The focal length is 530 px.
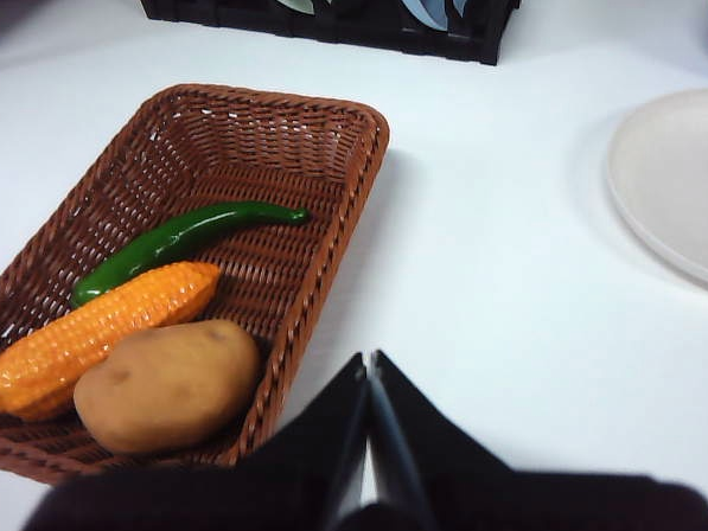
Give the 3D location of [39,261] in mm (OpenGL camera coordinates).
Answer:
(-193, 3, -337)

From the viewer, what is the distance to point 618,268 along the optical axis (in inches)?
14.32

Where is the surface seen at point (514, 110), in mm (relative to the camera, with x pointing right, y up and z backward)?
(144, 140, -478)

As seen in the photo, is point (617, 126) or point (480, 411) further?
point (617, 126)

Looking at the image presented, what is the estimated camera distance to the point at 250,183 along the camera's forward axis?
0.435 meters

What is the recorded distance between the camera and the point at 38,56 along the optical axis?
0.606 meters

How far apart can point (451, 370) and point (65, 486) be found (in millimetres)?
294

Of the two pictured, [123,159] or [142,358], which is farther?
[123,159]

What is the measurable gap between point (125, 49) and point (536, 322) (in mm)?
525

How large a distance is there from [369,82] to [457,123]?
107 mm

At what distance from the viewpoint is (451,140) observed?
1.521 ft

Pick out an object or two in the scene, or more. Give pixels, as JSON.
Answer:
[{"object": "basket", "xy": [325, 217]}]

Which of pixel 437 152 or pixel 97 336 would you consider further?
pixel 437 152

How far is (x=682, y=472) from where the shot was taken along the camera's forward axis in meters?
0.283

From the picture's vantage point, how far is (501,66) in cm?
52.0

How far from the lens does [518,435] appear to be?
305mm

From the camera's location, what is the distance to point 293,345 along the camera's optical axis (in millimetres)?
283

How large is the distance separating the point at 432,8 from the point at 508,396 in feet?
1.230
